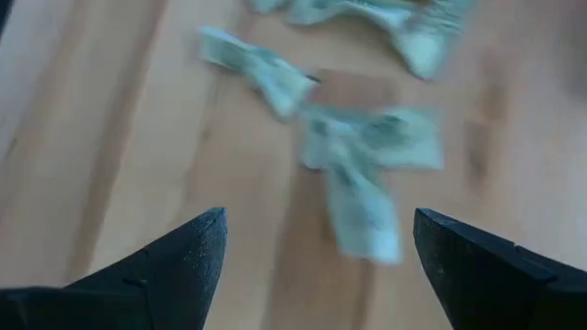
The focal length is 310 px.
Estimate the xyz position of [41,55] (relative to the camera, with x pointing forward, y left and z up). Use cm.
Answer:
(17.3, 14.0, 6.1)

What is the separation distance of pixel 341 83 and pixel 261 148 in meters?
0.049

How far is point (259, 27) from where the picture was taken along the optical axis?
160 millimetres

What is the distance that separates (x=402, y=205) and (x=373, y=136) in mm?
33

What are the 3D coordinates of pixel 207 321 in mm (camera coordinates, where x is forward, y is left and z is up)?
(138, 38, -70)

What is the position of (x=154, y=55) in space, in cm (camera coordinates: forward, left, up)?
(16.4, 7.3, 5.8)

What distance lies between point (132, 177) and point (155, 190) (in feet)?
0.047

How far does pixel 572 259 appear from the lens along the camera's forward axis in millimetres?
125

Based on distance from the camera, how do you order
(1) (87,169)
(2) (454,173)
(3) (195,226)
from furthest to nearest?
1. (1) (87,169)
2. (2) (454,173)
3. (3) (195,226)

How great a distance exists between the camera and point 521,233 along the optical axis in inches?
5.09

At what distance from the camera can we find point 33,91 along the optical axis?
17.0 cm

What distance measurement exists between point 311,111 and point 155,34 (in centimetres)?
9.5

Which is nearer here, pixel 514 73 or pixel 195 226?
pixel 195 226

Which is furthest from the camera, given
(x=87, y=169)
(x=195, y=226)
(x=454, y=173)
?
(x=87, y=169)

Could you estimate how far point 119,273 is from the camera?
0.063 m

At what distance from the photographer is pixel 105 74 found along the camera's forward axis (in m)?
0.166

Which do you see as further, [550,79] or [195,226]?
[550,79]

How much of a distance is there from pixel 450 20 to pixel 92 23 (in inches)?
7.37

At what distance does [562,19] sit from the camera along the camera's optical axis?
14.3 cm

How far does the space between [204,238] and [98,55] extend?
0.141 meters

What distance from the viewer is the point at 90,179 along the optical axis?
0.157 metres

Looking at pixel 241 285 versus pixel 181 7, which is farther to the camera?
pixel 181 7

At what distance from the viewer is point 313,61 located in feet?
0.503
